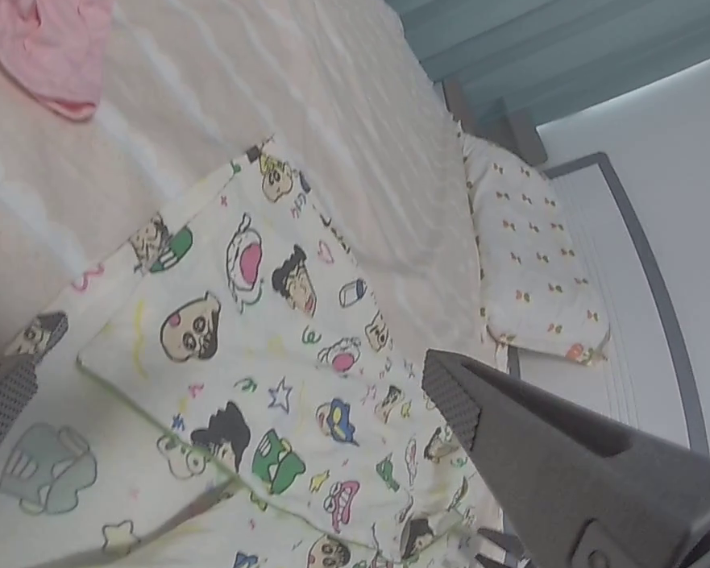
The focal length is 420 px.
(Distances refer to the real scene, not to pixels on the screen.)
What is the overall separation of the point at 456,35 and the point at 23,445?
1.630 meters

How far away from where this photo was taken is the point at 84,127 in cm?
18.4

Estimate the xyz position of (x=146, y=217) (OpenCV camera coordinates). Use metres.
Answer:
(-0.117, -0.034, 0.216)

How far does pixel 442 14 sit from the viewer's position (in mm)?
1295

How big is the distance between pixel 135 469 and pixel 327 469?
0.177 metres

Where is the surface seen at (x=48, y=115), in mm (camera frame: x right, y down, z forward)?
(-158, -81, 165)

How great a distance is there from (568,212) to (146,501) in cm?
144.3

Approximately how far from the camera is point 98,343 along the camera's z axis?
182 mm

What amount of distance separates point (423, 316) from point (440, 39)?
1206 mm

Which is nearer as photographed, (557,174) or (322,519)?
(322,519)

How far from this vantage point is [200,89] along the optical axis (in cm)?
27.6

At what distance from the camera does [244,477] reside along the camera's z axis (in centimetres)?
25.4

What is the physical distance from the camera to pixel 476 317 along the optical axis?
921mm

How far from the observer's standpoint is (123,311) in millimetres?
196

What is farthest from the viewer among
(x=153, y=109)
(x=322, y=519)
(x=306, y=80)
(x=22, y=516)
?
(x=306, y=80)

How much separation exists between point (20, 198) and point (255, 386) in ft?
0.606

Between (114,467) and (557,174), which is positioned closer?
(114,467)

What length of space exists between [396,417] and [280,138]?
1.023 ft

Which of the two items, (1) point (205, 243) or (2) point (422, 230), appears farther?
(2) point (422, 230)

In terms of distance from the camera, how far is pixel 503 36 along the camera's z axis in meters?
1.401

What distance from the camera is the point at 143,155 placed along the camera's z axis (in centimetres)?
21.7

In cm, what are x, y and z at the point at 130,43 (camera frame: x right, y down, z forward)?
(-14.5, -15.7, 21.7)

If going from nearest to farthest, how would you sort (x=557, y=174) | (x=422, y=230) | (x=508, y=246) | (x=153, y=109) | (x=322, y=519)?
(x=153, y=109), (x=322, y=519), (x=422, y=230), (x=508, y=246), (x=557, y=174)
